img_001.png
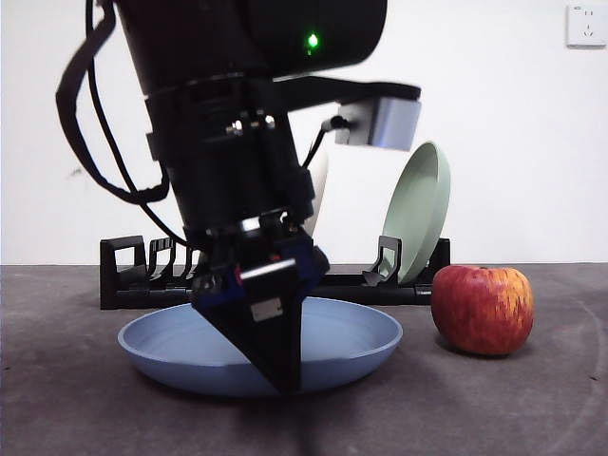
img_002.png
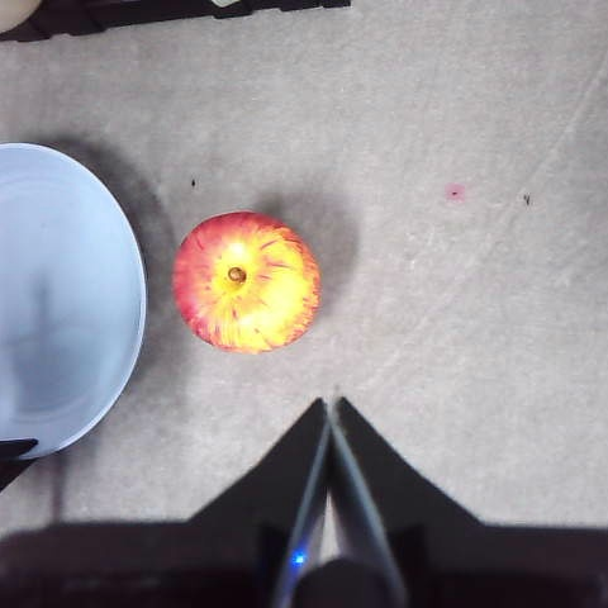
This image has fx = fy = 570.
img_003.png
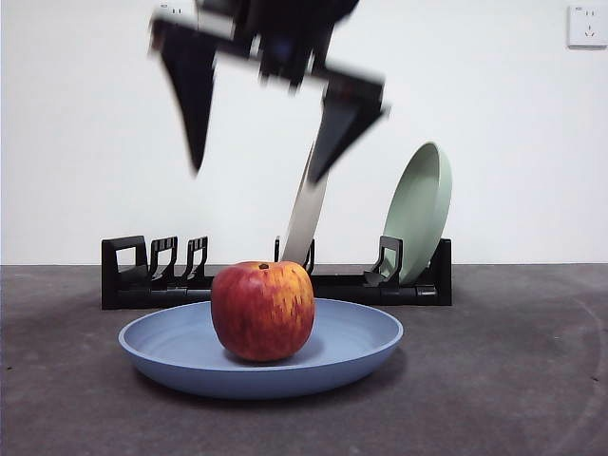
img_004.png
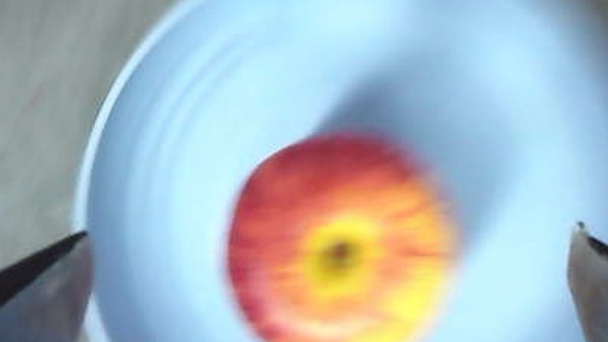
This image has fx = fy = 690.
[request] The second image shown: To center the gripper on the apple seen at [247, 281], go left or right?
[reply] Left.
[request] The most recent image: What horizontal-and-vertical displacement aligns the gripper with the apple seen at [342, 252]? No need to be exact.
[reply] Right 0 centimetres / down 4 centimetres.
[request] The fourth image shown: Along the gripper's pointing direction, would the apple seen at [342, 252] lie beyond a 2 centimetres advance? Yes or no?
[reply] Yes.
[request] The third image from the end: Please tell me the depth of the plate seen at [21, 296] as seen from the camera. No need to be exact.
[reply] 40 centimetres.
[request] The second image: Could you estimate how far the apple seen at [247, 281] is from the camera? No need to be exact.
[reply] 28 centimetres.
